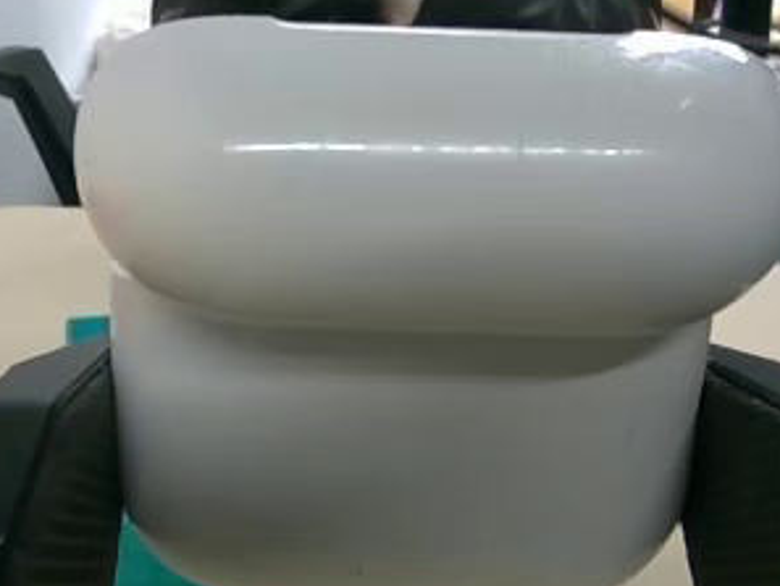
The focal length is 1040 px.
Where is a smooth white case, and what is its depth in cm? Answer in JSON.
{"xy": [424, 274], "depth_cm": 7.4}
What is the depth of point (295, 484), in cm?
8.3
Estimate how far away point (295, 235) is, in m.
0.073
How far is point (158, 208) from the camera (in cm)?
7.5
